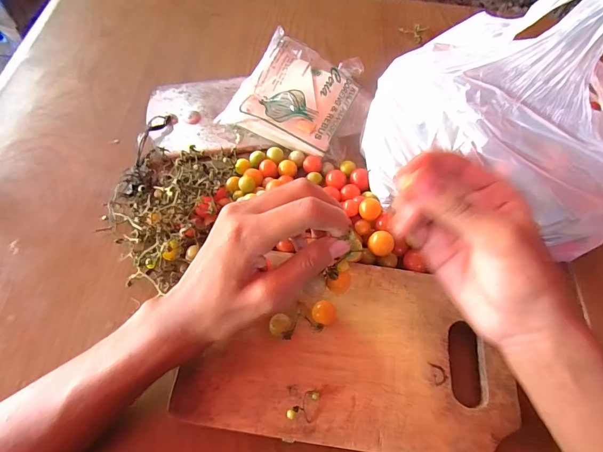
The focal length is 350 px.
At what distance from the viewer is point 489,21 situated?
12.04 inches

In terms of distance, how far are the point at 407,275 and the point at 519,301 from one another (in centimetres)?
10.9

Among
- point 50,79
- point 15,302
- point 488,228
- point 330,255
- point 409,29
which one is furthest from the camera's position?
point 409,29

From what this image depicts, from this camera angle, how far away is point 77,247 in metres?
0.312

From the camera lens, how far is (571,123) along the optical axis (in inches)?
9.80

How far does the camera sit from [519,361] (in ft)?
0.726

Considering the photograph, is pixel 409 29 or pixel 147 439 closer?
pixel 147 439

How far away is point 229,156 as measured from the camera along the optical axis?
0.358m

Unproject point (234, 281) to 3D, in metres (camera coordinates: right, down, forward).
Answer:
(-0.039, 0.032, 0.203)

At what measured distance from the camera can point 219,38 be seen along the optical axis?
1.478 ft

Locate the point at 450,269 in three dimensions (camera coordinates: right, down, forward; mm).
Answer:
(103, 30, 245)

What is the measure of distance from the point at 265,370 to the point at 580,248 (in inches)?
10.60

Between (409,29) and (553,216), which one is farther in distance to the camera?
(409,29)

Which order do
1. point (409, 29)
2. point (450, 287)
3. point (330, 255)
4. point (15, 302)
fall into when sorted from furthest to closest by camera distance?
point (409, 29) > point (15, 302) > point (450, 287) > point (330, 255)

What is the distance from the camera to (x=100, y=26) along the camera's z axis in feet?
1.456

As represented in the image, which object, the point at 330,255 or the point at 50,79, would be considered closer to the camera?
the point at 330,255

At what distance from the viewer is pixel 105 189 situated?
341 millimetres

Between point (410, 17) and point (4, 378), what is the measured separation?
1.922ft

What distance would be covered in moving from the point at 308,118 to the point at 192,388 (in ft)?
0.854

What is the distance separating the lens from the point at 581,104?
239 mm

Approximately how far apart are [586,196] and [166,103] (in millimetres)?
394

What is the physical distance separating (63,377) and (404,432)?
22.4cm

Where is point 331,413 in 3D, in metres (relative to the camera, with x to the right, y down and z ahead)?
(0.021, 0.132, 0.247)
